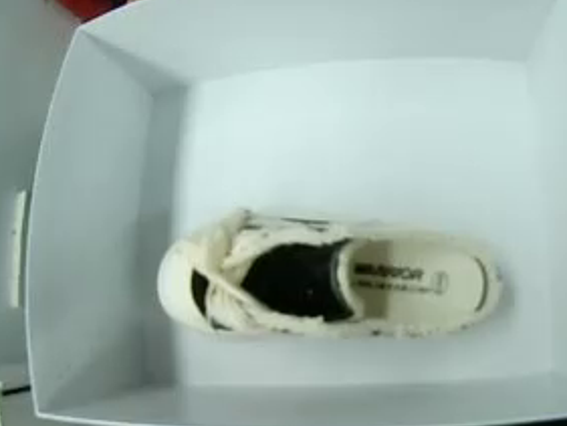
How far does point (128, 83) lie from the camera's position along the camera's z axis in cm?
39.8

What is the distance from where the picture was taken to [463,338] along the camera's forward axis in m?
0.30

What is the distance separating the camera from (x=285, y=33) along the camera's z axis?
35.2 cm

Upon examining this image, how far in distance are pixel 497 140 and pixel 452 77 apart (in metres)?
0.07

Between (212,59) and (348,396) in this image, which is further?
(212,59)

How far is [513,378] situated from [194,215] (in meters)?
0.31

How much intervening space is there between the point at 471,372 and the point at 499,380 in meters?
0.02

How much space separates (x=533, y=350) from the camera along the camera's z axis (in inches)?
11.16

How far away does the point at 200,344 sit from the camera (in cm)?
36.2

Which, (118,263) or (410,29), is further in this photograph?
(118,263)

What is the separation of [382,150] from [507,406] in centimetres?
23.2

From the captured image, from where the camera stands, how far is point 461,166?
1.101ft

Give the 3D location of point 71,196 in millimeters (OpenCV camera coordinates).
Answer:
(-174, -23, 318)

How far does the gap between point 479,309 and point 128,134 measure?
351 millimetres

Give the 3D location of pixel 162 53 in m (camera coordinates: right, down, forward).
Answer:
(-0.120, -0.152, 0.372)

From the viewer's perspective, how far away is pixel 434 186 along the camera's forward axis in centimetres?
33.7

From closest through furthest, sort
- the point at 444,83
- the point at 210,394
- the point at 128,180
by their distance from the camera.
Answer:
the point at 210,394 → the point at 444,83 → the point at 128,180

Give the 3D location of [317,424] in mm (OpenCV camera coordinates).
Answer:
(14, 108, 200)

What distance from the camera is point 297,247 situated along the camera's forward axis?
286 millimetres

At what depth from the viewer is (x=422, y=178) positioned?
0.34m

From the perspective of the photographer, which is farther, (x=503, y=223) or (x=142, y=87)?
(x=142, y=87)

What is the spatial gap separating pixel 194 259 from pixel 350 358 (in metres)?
0.14

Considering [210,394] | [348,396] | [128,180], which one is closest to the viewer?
[348,396]
